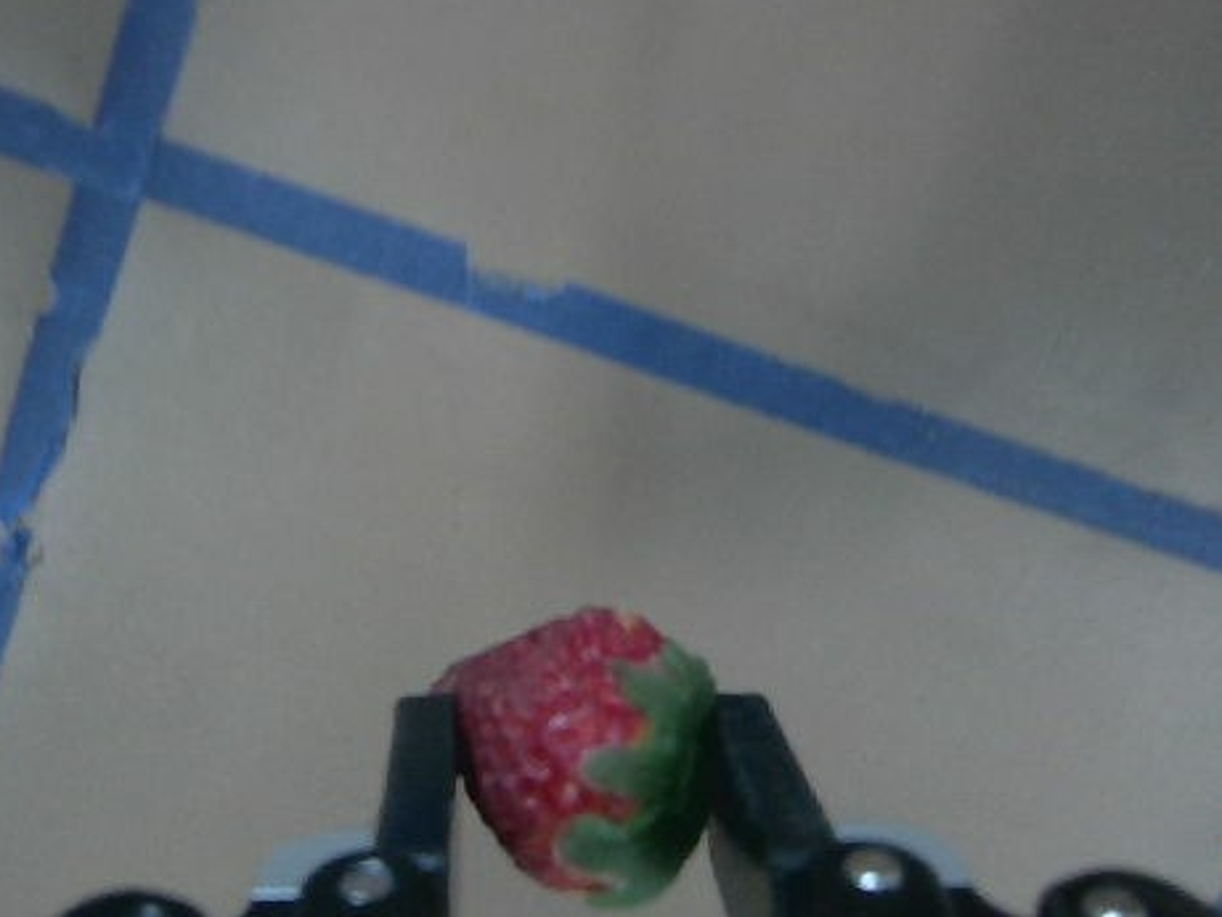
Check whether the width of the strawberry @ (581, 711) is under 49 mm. Yes
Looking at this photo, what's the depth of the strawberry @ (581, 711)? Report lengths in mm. From where the picture was taken, the strawberry @ (581, 711) is about 135 mm away.
